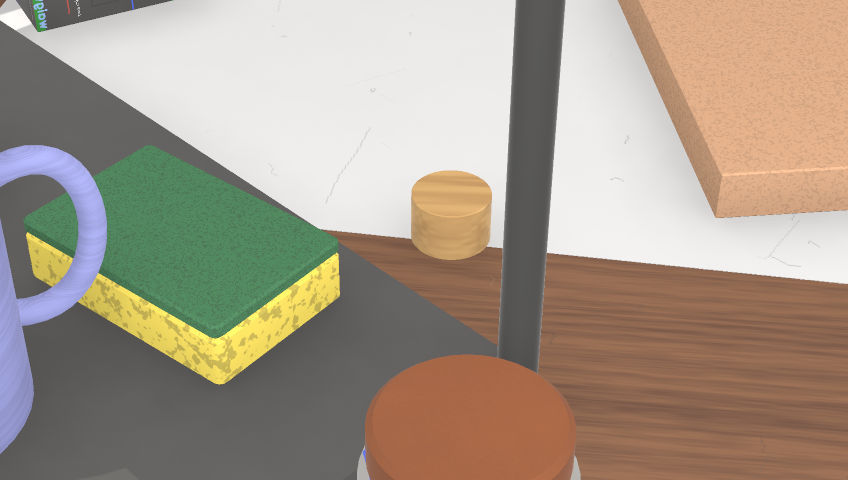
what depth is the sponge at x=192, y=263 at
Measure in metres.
The sponge at x=192, y=263 sits about 0.551 m away.
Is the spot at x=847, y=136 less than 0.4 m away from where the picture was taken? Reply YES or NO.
NO
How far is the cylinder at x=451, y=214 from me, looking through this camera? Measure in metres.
That's 0.615 m.
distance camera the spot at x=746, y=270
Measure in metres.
0.624 m, roughly.
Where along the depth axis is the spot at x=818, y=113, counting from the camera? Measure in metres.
0.677 m, roughly.
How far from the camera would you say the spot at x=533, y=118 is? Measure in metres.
Looks like 0.481 m.
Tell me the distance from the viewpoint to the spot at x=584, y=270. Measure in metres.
It's roughly 0.623 m from the lens.
